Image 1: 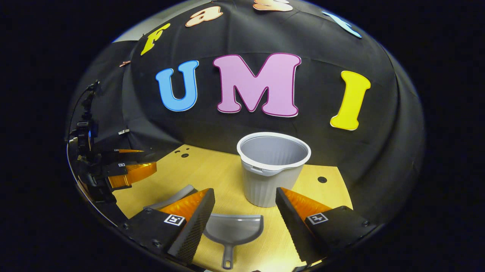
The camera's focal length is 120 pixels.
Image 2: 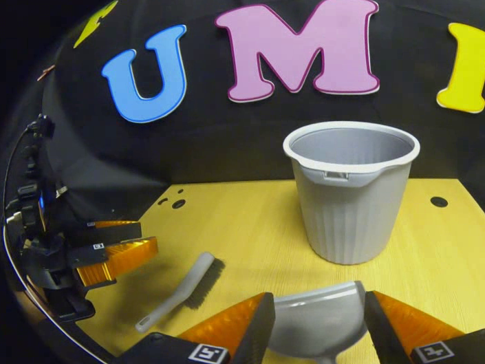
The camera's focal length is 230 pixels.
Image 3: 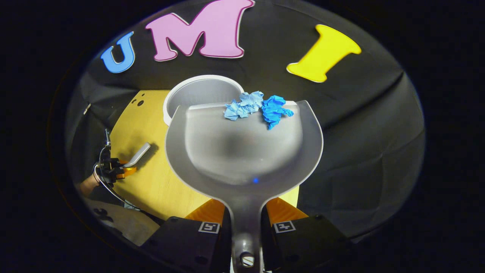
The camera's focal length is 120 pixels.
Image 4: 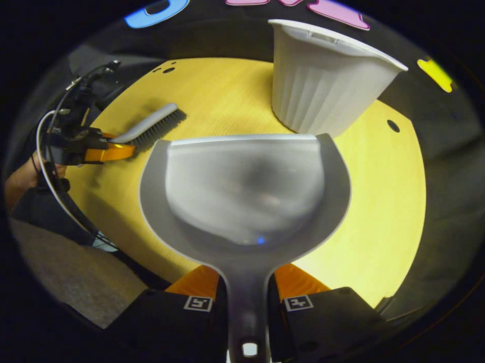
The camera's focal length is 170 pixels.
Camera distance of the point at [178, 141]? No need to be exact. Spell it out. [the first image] Seventy-eight centimetres.
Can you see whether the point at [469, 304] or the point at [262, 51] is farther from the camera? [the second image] The point at [262, 51].
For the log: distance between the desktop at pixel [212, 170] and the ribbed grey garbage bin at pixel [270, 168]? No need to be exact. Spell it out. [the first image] Forty-two centimetres.
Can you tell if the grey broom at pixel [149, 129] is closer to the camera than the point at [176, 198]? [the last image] No.
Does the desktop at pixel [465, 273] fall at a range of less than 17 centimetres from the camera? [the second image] No.
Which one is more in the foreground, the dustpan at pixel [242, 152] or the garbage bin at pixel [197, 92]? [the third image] The dustpan.
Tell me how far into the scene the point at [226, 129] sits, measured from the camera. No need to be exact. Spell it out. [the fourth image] Thirty-two centimetres.
